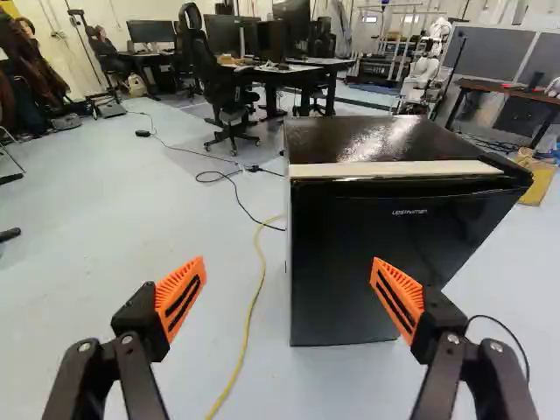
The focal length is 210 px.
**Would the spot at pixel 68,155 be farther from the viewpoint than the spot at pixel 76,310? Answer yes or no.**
Yes

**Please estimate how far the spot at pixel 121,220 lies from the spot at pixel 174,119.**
Roughly 2.50 metres

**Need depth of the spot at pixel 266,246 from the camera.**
Roughly 1.28 metres

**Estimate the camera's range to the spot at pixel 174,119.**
Roughly 3.29 metres

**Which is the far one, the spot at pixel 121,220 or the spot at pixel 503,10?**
The spot at pixel 503,10

